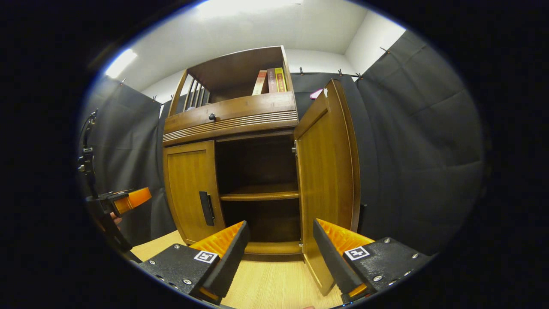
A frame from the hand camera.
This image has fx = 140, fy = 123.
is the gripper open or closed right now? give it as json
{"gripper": "open"}
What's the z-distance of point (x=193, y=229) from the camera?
441 mm
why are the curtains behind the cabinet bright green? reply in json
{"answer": "the curtains aren't bright green, they're black or dark grey"}
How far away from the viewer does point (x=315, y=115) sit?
210 mm
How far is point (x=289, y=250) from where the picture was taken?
462 mm
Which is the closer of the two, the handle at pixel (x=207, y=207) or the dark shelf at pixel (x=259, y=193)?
the handle
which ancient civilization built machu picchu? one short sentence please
the inca built machu picchu.
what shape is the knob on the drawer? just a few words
small and round
